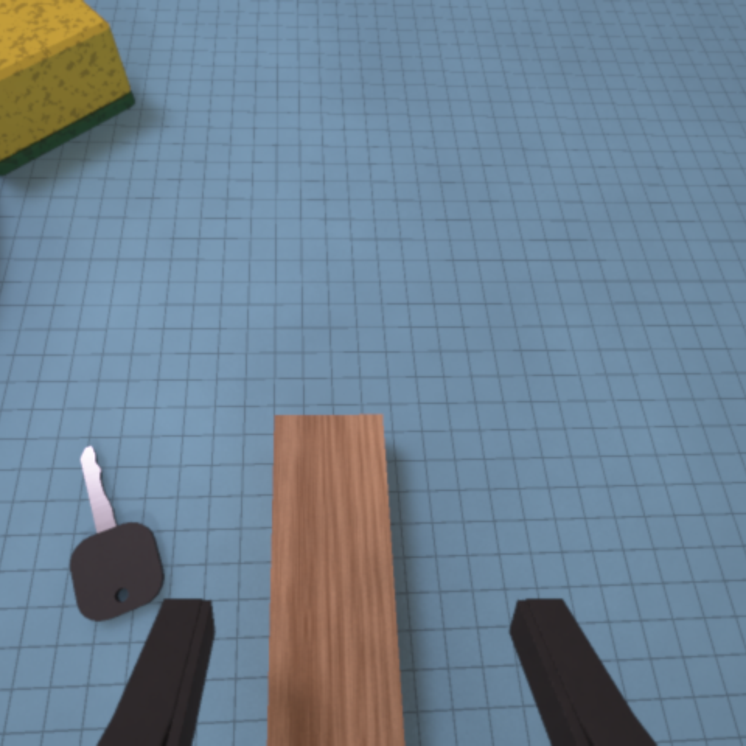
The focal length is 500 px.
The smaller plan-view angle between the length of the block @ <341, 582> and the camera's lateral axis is 87°.
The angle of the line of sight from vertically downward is 24°.
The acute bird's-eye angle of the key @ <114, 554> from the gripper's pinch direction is 68°.
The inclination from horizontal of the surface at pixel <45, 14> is 0°.
